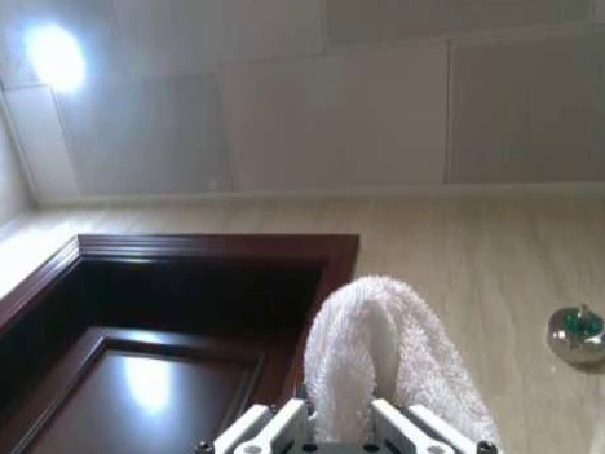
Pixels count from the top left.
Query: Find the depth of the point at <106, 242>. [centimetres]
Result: Close to 119.1 cm.
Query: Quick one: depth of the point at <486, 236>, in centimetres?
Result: About 95.6 cm from the camera.
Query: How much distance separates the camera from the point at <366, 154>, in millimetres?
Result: The depth is 1172 mm.
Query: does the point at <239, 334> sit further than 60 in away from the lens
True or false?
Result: false
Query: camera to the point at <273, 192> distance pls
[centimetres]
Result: Looks like 129.5 cm.
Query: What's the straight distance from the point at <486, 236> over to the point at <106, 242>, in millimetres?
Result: roughly 1008 mm
